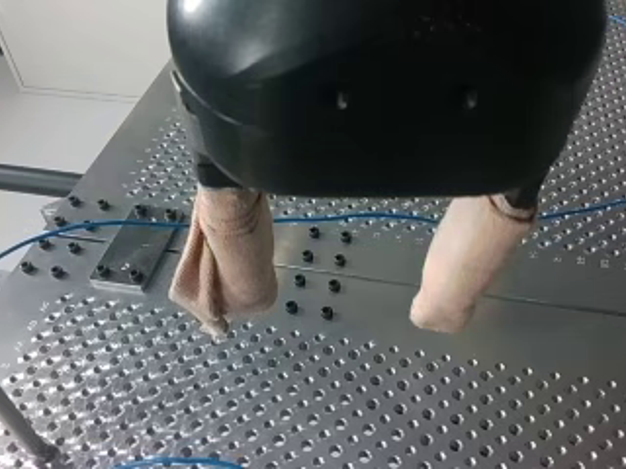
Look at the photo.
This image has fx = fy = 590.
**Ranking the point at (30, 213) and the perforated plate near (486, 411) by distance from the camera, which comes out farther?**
the point at (30, 213)

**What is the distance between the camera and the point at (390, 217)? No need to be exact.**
approx. 57 centimeters

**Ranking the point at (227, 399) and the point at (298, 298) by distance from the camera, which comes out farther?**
the point at (298, 298)

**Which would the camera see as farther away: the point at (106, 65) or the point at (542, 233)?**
the point at (106, 65)

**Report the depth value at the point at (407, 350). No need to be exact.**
approx. 46 centimeters

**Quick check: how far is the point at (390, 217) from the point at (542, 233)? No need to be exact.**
approx. 14 centimeters

